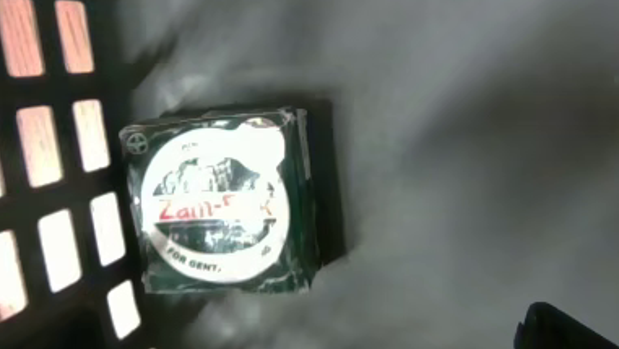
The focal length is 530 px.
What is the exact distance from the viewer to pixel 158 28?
199 millimetres

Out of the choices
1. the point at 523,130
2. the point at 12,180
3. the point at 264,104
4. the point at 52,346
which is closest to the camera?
the point at 52,346

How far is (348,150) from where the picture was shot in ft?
0.631

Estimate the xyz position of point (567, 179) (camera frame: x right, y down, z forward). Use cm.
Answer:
(8.5, 0.1, 17.4)

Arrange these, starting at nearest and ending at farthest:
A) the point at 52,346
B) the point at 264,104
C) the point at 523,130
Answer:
the point at 52,346 < the point at 523,130 < the point at 264,104

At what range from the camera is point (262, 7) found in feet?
0.622

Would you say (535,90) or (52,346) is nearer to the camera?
(52,346)

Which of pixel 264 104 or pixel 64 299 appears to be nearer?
pixel 64 299

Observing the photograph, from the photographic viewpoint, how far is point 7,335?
0.494 ft

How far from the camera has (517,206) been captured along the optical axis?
180mm

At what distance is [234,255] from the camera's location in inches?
7.18

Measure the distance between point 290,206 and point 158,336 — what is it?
85mm

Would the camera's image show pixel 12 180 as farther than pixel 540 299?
No

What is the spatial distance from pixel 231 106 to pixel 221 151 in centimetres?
3.0

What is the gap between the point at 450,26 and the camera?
0.174 m

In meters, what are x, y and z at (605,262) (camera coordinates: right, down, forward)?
(0.097, 0.029, 0.175)

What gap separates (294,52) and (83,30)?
7.7cm

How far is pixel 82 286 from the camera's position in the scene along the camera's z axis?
7.01 inches

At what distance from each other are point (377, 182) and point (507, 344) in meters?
0.074

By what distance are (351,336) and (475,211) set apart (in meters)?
0.069

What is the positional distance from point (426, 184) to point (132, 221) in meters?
0.110

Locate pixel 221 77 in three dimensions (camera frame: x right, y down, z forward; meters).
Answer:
(-0.033, -0.037, 0.199)

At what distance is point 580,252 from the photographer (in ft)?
0.580
